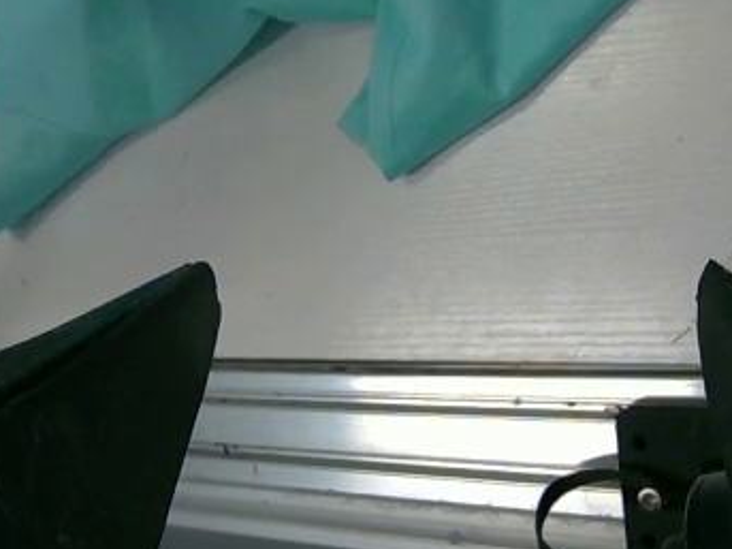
In terms of distance to the camera, which is greater: pixel (312, 80) or pixel (82, 216)? Answer in a sentence. My answer is pixel (82, 216).
Find the depth of pixel (227, 515). Report lengths in centimeters. No need to be exact. Tell me briefly. About 49cm.
Estimate the distance from the camera to pixel (154, 30). Report lengths in centimeters. No need to be exact. Tell me briefly. Close to 47cm.
Let me know whether pixel (257, 336) is farther from the camera than 91cm. Answer yes or no. No
What's the as-the-crow-flies distance from pixel (154, 30) to pixel (312, 80), in centimeters? No need to be exact. Answer in a sentence. That's roughly 11cm.
distance camera pixel (188, 60)
Report lengths in centimeters. No need to be exact. Answer in a sentence. I'd estimate 46cm.
camera to pixel (415, 541) distance pls
Report lengths in centimeters. No need to be exact. Tell me briefly. 42cm or so.
Tell me how far it is between pixel (188, 60) and pixel (82, 216). Report lengths in centimeters. No need to be exact. Tell me briefly. Somewhere around 13cm.
